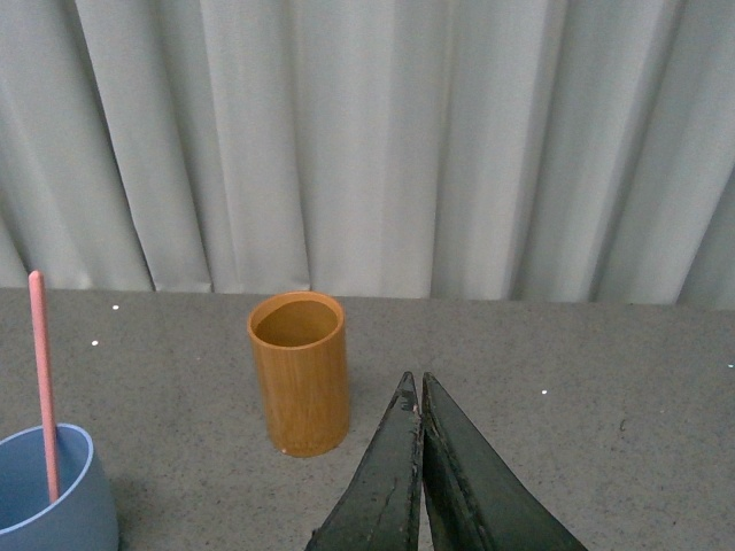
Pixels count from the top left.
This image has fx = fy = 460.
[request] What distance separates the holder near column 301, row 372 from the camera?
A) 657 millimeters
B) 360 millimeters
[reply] B
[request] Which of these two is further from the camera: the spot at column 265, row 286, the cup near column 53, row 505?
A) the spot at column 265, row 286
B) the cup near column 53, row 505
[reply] A
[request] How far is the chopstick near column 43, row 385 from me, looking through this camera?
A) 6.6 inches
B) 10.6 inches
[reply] B
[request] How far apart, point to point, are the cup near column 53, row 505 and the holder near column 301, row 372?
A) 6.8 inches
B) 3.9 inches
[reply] A
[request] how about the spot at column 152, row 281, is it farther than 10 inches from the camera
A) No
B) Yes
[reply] B
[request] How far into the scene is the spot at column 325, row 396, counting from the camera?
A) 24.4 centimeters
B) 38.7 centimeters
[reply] B
